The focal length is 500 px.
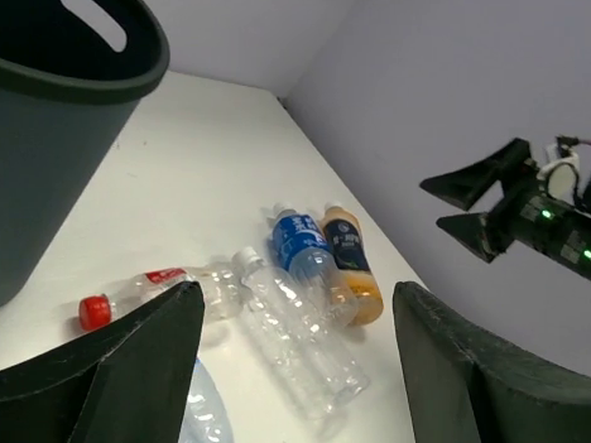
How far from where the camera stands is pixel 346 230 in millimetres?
718

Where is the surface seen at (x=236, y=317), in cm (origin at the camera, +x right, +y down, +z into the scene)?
(-6.5, 10.7, 55.2)

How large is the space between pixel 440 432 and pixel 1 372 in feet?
0.258

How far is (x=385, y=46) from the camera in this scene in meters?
0.942

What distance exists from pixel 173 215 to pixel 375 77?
537mm

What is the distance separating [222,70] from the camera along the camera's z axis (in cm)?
92.4

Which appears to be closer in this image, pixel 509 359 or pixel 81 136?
pixel 509 359

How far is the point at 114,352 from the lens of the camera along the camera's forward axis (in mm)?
90

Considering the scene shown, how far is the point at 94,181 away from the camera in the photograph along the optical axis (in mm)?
571

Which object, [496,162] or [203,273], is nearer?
[203,273]

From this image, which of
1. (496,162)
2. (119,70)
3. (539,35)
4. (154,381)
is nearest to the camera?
(154,381)

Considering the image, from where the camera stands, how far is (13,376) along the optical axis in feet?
0.258

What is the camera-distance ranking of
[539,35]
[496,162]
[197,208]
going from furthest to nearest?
[539,35] → [197,208] → [496,162]

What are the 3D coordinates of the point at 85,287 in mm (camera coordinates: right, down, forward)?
(-196, 61, 465)

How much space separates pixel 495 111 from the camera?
82.1cm

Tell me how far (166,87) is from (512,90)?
56.4 centimetres

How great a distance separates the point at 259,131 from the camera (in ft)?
2.938

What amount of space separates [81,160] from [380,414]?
449 mm

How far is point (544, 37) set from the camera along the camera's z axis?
764 millimetres

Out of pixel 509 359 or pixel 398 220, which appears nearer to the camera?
pixel 509 359

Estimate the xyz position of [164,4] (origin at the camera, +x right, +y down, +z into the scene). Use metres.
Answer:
(-0.194, -0.322, 0.747)

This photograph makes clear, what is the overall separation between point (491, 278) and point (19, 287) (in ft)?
2.361

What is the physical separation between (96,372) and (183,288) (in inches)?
2.21
